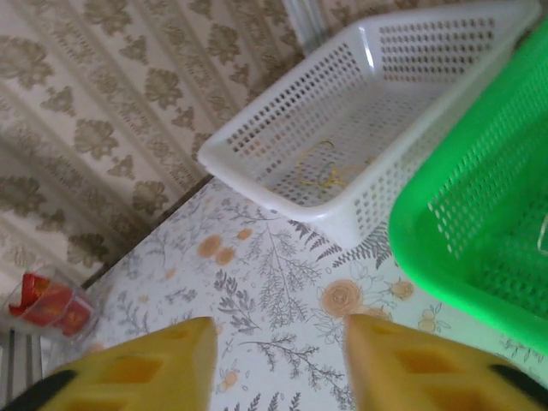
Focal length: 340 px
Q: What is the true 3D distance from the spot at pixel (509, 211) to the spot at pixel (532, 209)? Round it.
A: Roughly 2 centimetres.
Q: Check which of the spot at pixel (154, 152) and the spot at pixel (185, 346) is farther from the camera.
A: The spot at pixel (154, 152).
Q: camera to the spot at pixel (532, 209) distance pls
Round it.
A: Roughly 29 centimetres.
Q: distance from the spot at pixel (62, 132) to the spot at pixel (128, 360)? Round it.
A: Roughly 55 centimetres.
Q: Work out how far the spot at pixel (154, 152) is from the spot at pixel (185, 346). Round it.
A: Roughly 58 centimetres.
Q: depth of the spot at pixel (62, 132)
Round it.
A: Roughly 51 centimetres.
